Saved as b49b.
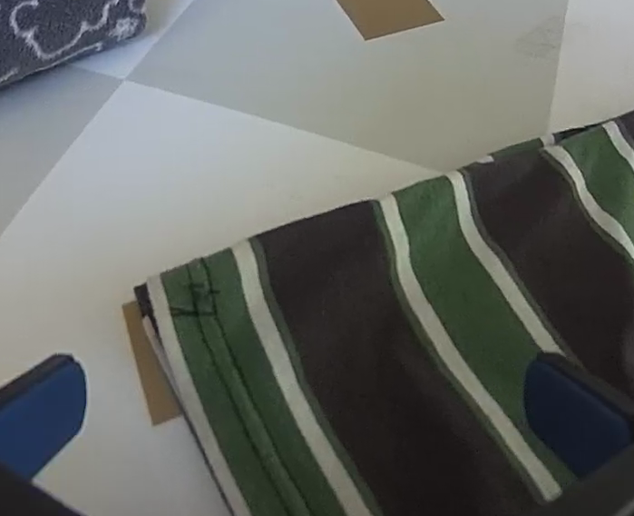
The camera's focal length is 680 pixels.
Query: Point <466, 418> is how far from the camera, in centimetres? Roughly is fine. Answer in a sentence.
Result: The distance from the camera to point <466, 418> is 18 cm.
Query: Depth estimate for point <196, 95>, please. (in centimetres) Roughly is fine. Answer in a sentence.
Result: Seen from the camera, point <196, 95> lies at a depth of 27 cm.
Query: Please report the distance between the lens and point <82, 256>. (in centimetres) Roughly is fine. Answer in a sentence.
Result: Point <82, 256> sits 22 cm from the camera.
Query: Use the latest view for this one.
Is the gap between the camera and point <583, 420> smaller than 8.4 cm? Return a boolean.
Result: false
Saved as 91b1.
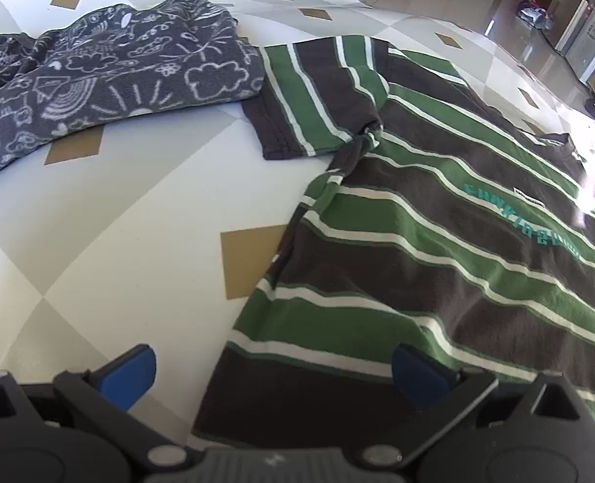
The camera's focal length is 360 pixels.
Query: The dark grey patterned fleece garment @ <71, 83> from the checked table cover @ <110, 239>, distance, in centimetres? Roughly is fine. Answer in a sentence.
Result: The direct distance between the dark grey patterned fleece garment @ <71, 83> and the checked table cover @ <110, 239> works out to 13 cm.
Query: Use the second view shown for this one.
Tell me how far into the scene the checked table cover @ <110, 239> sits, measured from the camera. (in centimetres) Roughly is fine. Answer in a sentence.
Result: From where the picture was taken, the checked table cover @ <110, 239> is about 19 cm away.
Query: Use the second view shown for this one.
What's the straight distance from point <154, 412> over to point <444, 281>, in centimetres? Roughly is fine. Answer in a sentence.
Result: Point <444, 281> lies at a distance from point <154, 412> of about 17 cm.
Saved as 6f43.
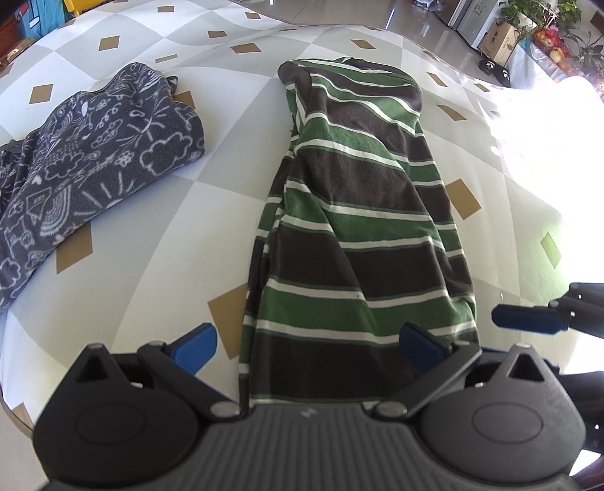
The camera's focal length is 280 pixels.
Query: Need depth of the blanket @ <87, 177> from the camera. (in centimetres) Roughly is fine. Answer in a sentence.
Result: Measured from the camera, the blanket @ <87, 177> is 16 cm away.
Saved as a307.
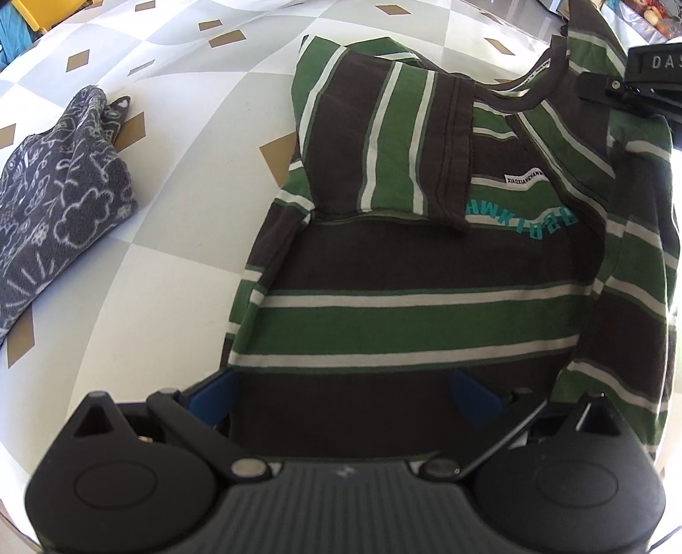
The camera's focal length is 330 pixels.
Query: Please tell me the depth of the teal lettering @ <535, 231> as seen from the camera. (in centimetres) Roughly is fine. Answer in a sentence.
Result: The camera is separated from the teal lettering @ <535, 231> by 19 cm.
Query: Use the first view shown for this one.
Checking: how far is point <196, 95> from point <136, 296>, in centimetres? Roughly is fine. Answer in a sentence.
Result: Measured point to point, point <196, 95> and point <136, 296> are 10 cm apart.
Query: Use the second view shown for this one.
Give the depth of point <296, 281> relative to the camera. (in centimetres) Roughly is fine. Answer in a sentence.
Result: Seen from the camera, point <296, 281> lies at a depth of 19 cm.
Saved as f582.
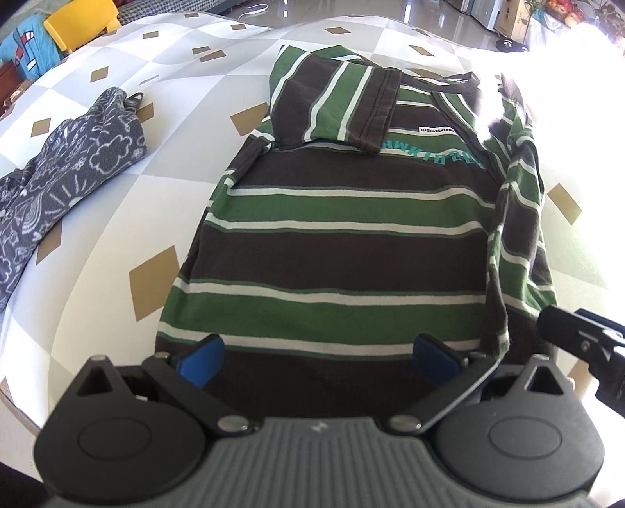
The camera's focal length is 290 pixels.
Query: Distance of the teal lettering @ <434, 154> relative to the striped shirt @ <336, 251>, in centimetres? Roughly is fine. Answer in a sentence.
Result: The direct distance between the striped shirt @ <336, 251> and the teal lettering @ <434, 154> works out to 14 cm.
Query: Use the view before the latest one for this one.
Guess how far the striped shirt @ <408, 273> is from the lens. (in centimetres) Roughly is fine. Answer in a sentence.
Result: The striped shirt @ <408, 273> appears at a camera distance of 18 cm.
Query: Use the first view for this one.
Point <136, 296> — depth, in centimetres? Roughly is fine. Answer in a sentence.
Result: The distance between the lens and point <136, 296> is 21 cm.
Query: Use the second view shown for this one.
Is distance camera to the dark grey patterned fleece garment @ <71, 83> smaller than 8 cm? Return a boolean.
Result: false
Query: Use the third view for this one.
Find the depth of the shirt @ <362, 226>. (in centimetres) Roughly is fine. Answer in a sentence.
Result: The shirt @ <362, 226> has a depth from the camera of 22 cm.
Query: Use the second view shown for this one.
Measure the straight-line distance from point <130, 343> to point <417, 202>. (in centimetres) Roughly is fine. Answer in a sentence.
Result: The segment joining point <130, 343> and point <417, 202> has a length of 20 cm.
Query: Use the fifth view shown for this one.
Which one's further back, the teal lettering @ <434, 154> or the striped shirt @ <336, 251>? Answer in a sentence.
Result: Between the teal lettering @ <434, 154> and the striped shirt @ <336, 251>, the greater distance from the camera belongs to the teal lettering.
